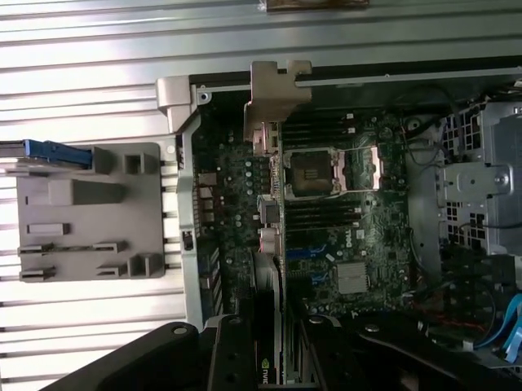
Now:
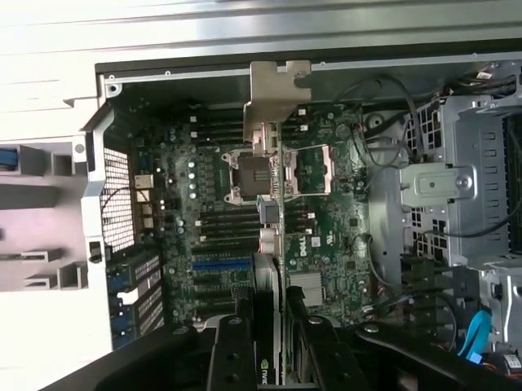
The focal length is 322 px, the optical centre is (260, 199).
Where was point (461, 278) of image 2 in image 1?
[498, 265]
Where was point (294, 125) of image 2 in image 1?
[342, 128]
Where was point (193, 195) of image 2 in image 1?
[250, 192]
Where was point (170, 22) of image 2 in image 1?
[225, 33]
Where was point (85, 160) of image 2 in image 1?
[174, 159]
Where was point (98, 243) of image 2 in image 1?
[190, 232]
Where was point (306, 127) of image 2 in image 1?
[353, 130]
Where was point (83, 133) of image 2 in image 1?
[173, 135]
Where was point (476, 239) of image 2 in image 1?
[513, 230]
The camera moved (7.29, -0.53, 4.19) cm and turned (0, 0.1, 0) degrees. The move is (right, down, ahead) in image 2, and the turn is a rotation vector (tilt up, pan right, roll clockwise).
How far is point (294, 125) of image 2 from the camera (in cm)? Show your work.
Same point in image 1: (342, 128)
Lens distortion: small
With the camera's turn undone = (342, 128) rotated by (0, -0.1, 0) degrees = (341, 128)
Parallax in x = 341 - 294 = 47 px
Pixels from centre = 341 - 260 = 81 px
Depth = (focal length * move right - pixels from centre * move ahead) / parallax = (322 * 7.29 - 81 * 4.19) / 47 = (2347.38 - 339.39) / 47 = 2007.99 / 47 = 42.7 cm
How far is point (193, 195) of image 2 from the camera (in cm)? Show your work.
Same point in image 1: (250, 192)
Lens distortion: small
With the camera's turn undone = (250, 192) rotated by (0, -0.1, 0) degrees = (249, 192)
Parallax in x = 249 - 193 = 56 px
Pixels from centre = 249 - 260 = -11 px
Depth = (focal length * move right - pixels from centre * move ahead) / parallax = (322 * 7.29 - (-11) * 4.19) / 56 = (2347.38 - (-46.09)) / 56 = 2393.47 / 56 = 42.7 cm
